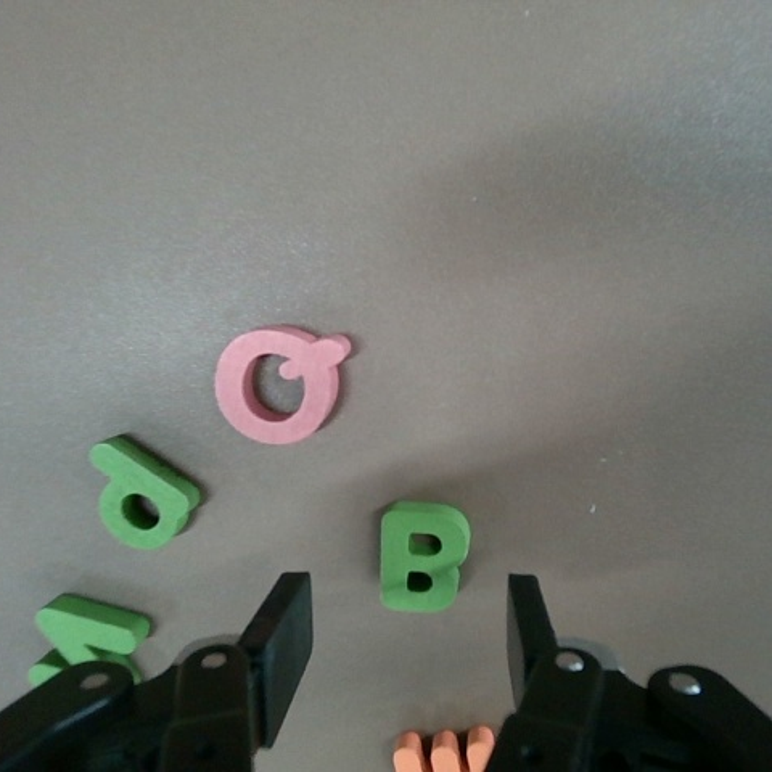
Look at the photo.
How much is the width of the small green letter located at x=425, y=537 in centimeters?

About 2.4cm.

